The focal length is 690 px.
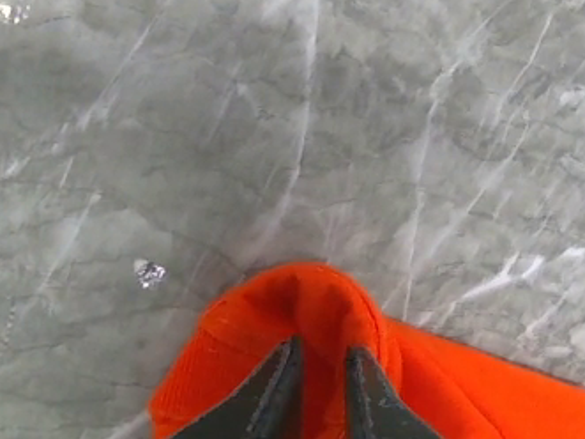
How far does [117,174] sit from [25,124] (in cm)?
2.0

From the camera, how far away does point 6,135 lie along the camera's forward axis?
0.145 metres

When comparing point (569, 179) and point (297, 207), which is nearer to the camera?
point (297, 207)

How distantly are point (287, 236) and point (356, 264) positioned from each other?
20 millimetres

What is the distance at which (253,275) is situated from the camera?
0.167 m

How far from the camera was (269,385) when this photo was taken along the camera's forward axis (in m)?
0.115

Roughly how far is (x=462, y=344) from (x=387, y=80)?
7.5cm

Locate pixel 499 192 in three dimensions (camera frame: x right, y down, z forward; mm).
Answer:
(56, -7, 183)

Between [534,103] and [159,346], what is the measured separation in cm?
11.4

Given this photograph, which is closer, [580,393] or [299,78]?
[299,78]

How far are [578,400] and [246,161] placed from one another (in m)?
0.124

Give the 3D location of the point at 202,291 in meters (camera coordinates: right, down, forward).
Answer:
(-0.021, 0.017, 0.164)

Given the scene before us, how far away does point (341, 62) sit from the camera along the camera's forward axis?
6.42 inches

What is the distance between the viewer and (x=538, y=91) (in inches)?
7.10

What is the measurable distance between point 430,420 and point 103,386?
0.281 feet

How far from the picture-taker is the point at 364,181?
171 mm

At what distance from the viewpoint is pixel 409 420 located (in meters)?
0.097

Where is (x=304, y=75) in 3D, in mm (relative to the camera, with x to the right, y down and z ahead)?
(3, -33, 161)

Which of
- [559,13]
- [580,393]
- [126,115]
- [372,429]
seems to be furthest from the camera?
[580,393]

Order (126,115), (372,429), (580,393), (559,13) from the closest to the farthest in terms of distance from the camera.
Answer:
(372,429)
(126,115)
(559,13)
(580,393)

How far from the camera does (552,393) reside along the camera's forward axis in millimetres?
196

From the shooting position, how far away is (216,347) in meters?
0.164
